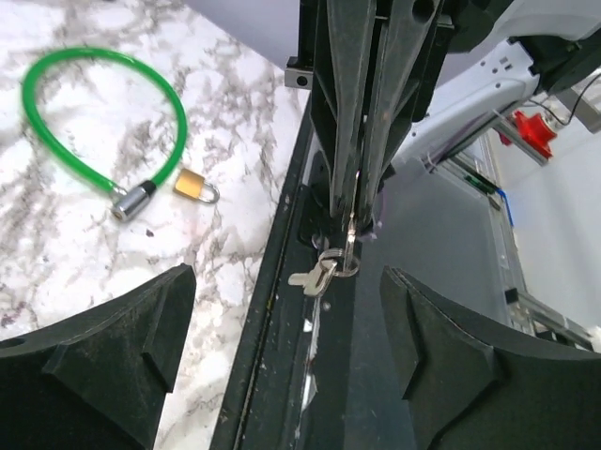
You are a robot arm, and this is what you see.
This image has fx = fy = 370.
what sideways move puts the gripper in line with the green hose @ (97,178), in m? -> 0.221 m to the left, approximately.
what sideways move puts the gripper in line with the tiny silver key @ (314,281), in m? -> 0.011 m to the right, approximately.
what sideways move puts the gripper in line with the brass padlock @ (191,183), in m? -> 0.137 m to the left, approximately.
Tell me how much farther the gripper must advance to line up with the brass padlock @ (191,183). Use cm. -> Close to 26.5 cm.
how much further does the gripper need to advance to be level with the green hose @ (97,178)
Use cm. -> Estimated 22.2 cm.
